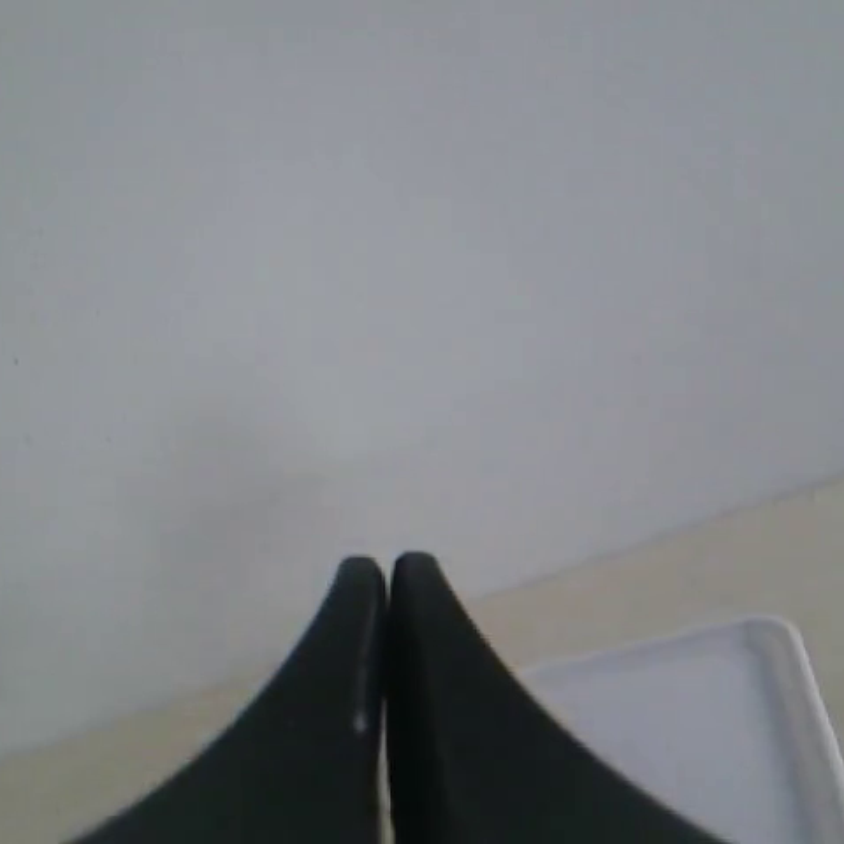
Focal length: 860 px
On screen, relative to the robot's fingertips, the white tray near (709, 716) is lower.
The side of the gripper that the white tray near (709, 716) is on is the right.
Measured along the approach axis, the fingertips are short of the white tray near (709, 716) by 28.3 centimeters.
